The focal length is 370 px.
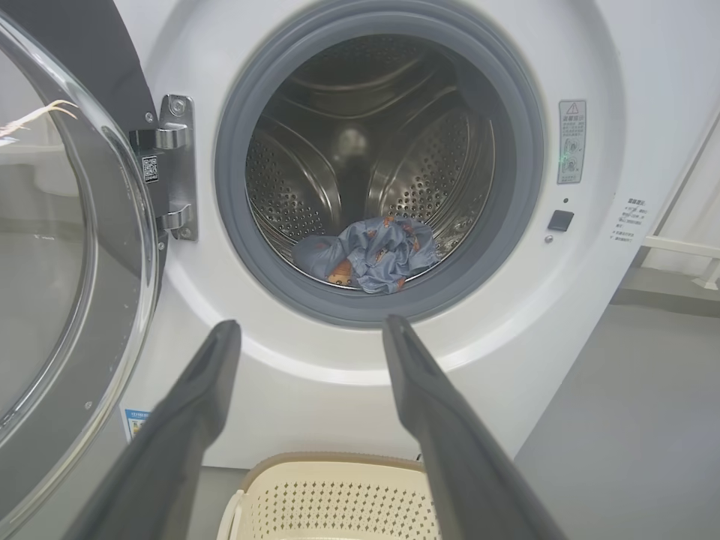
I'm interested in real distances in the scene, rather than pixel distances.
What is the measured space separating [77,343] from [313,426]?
33.9cm

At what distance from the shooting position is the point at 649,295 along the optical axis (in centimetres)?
147.4

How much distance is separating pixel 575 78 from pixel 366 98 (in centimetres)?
38.1

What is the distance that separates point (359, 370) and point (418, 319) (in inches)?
4.13

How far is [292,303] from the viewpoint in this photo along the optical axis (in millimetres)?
425

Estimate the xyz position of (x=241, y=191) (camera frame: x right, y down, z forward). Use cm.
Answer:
(-11.8, -7.9, 36.2)

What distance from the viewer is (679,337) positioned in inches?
51.37

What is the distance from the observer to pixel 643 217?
15.93 inches

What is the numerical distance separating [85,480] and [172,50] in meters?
0.580

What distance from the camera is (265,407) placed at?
0.472 meters

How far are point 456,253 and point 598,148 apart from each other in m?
0.177

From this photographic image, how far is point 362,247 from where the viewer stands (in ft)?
1.680

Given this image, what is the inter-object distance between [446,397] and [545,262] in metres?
0.414

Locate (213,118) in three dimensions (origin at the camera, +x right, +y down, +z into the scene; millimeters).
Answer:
(-136, -142, 334)

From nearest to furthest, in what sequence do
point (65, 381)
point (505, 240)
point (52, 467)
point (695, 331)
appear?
point (52, 467) < point (65, 381) < point (505, 240) < point (695, 331)

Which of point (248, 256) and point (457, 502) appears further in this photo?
point (248, 256)

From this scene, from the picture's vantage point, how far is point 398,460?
469mm

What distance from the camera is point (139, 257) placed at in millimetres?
206

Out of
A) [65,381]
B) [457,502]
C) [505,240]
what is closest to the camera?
[457,502]

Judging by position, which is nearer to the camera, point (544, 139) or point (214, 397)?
point (214, 397)

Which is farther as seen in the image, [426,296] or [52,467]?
[426,296]

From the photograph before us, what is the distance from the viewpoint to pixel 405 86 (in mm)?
660

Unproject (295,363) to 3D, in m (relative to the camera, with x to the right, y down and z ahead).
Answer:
(-0.081, 0.122, 0.459)
